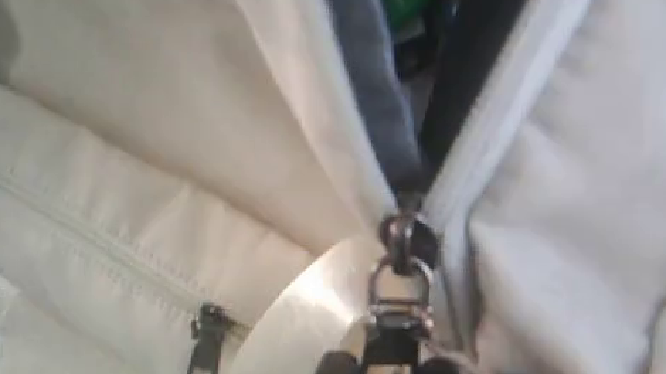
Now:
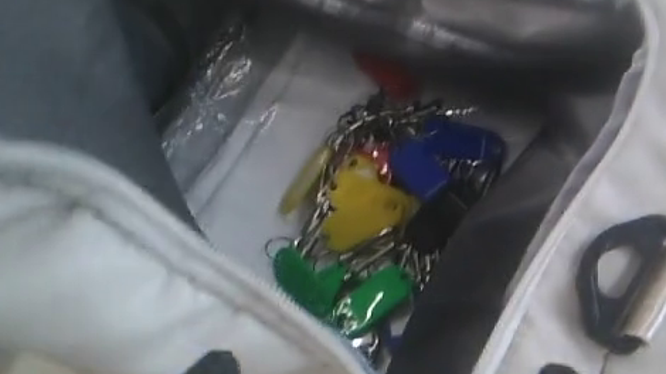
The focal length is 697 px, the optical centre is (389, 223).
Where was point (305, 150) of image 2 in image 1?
out of view
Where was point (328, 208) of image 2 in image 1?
out of view
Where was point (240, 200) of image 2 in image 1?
out of view
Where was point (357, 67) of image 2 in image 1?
out of view
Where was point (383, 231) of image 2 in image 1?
out of view
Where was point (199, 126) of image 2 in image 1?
out of view
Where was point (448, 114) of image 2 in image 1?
out of view
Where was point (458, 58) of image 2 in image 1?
out of view
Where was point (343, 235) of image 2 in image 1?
out of view
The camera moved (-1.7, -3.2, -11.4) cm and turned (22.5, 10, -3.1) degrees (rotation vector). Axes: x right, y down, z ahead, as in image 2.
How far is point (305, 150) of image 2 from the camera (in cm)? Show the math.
In image 1: out of view, so can't triangulate
Depth ≈ 42.4 cm
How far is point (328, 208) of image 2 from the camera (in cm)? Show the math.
In image 1: out of view, so can't triangulate
Depth ≈ 39.6 cm
